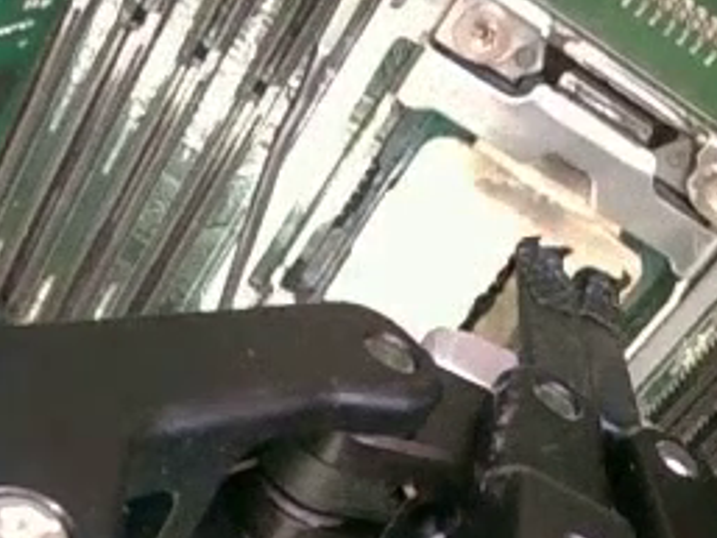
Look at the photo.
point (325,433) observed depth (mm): 105
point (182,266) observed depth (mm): 197
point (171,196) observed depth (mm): 191
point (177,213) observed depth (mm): 192
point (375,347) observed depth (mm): 114
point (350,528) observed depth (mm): 109
